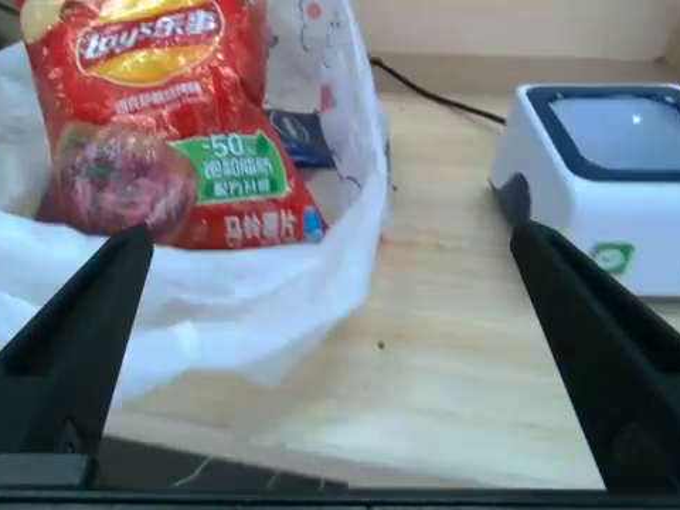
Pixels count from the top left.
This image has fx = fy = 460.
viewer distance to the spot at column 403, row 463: 18.0 centimetres.
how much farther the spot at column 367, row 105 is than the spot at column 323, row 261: 5.6 centimetres.
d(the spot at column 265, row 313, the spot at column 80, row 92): 15.2 centimetres.
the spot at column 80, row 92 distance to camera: 22.1 centimetres.
